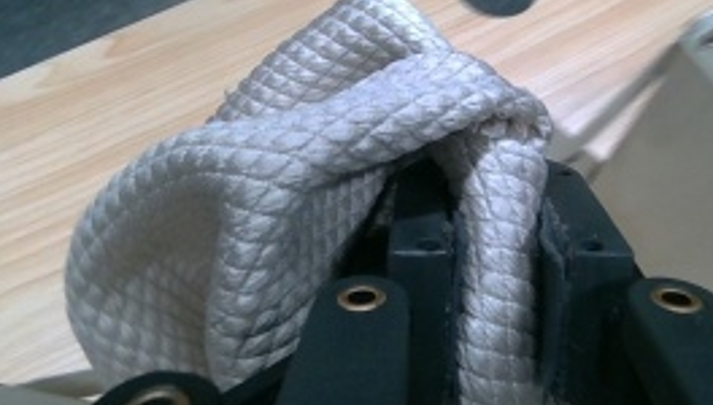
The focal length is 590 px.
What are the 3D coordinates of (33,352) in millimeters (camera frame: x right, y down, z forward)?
(-144, 67, 286)

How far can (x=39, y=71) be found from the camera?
352 millimetres

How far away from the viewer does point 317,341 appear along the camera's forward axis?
0.068 m

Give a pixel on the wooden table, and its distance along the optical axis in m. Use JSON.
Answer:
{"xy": [20, 203], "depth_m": 0.318}

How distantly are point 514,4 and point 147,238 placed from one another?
0.291m

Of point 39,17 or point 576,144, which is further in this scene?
point 39,17

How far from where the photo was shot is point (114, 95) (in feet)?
1.111

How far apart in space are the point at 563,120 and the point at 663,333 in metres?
0.262

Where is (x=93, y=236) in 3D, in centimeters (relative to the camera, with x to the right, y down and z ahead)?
(-4.8, 0.6, 11.4)

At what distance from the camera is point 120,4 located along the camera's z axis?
1.247 metres

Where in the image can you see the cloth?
(301, 214)

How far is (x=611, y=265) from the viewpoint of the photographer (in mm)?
74

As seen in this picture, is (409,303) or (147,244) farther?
(147,244)

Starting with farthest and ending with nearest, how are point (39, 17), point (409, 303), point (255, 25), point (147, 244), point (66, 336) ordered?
point (39, 17) > point (255, 25) > point (66, 336) > point (147, 244) > point (409, 303)

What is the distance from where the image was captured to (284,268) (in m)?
0.094

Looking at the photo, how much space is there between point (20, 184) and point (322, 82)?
255 millimetres

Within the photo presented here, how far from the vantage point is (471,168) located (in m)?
0.094

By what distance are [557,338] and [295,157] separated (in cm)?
4.6

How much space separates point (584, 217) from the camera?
0.273 ft
